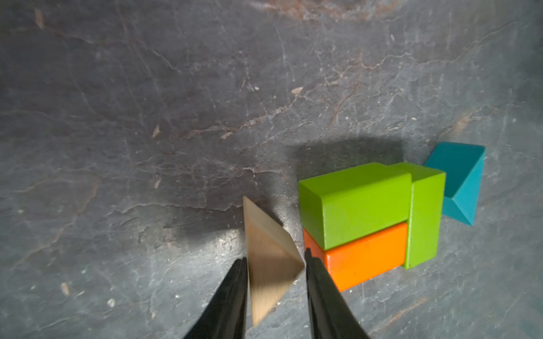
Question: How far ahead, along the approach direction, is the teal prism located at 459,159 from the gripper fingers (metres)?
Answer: The teal prism located at 459,159 is 0.063 metres ahead.

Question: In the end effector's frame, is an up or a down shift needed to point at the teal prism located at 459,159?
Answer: It's up in the gripper's frame.

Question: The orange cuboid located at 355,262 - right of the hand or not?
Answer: Yes

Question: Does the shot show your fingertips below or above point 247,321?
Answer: In the shot, the fingertips are above point 247,321.

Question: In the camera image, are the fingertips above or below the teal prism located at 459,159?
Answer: The fingertips appear below the teal prism located at 459,159 in the camera image.

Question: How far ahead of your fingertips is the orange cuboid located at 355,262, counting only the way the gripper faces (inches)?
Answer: 0.5 inches or so.

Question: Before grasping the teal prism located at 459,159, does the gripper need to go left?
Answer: No

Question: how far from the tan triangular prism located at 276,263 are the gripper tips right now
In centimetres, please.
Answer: Close to 0.4 centimetres.

